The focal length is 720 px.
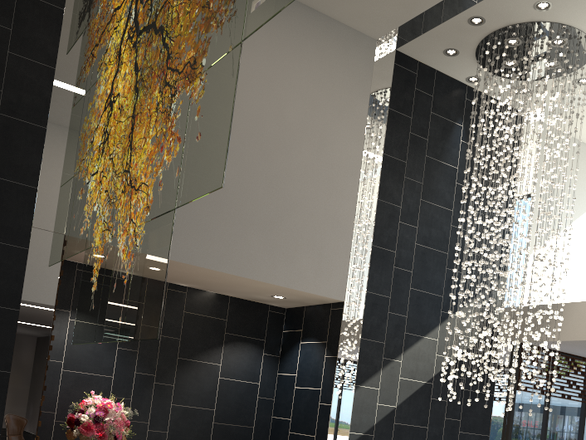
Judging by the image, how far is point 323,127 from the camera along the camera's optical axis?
850 centimetres

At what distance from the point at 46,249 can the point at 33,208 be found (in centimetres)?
37

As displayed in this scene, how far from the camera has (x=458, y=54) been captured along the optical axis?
30.1 ft

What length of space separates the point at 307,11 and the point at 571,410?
21.4 ft

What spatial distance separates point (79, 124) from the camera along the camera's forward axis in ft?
16.5

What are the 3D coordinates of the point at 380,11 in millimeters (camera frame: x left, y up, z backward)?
(-963, 2230, -8544)

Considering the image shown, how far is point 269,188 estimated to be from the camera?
7977 millimetres

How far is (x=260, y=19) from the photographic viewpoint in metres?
2.82

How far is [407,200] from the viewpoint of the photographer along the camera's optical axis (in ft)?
29.6

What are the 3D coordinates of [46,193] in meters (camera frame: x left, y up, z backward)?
(2.23, 0.22, -6.70)

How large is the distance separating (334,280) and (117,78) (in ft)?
14.4

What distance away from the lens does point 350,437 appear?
8022 millimetres

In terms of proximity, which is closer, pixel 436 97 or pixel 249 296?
pixel 249 296

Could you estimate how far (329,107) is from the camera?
28.2 feet

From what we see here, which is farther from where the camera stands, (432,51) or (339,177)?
(432,51)

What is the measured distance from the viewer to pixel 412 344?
872 cm

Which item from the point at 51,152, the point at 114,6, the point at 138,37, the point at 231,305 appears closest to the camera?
the point at 138,37

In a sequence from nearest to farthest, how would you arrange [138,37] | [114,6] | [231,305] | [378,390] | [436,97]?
[138,37]
[114,6]
[378,390]
[231,305]
[436,97]

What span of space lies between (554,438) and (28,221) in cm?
760

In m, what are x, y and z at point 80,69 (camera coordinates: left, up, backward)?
(1.47, 1.01, -5.31)

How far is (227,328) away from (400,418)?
2.41 meters

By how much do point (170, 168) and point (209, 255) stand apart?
421cm

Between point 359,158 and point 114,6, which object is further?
point 359,158
